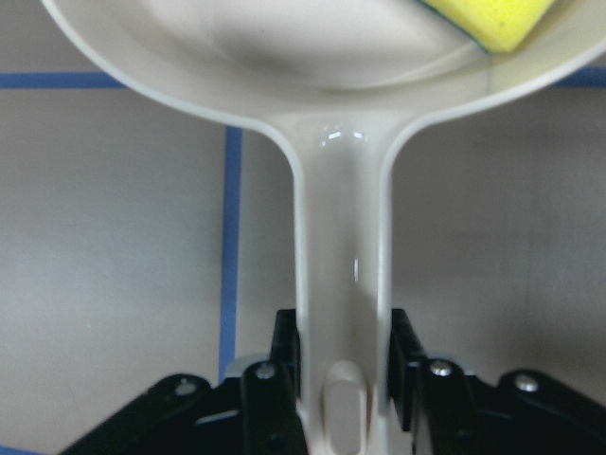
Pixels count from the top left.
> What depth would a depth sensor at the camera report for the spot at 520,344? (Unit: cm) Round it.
around 22 cm
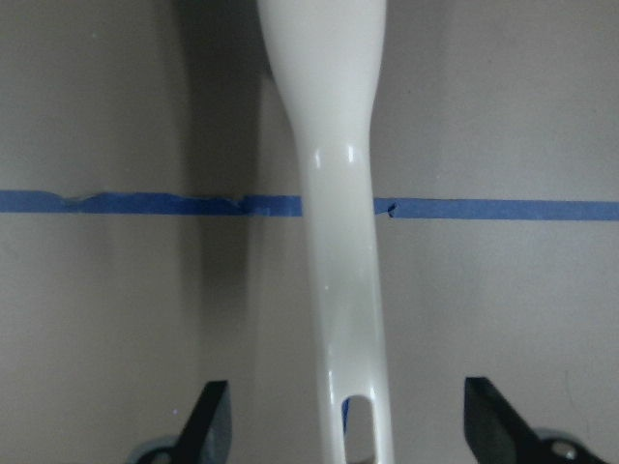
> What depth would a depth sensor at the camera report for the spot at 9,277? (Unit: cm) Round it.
around 20 cm
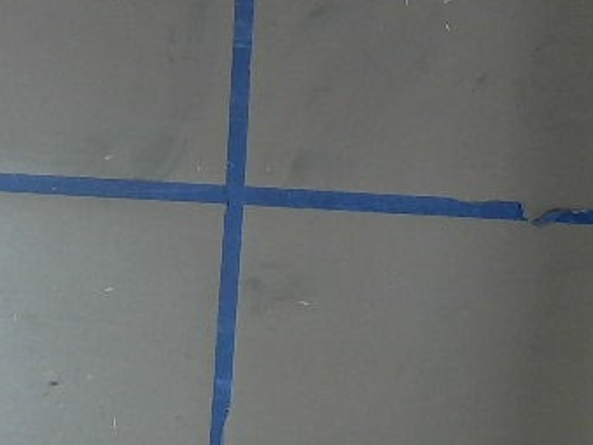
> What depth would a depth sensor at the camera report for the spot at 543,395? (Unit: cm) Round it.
around 46 cm
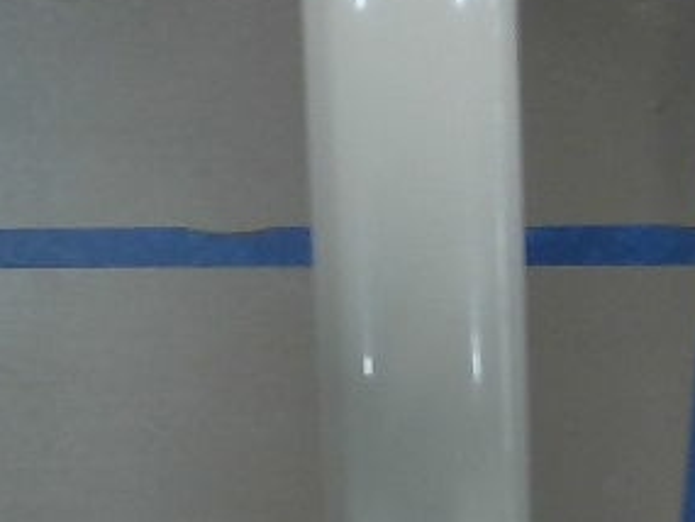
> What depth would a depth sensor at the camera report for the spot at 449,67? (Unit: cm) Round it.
around 11 cm
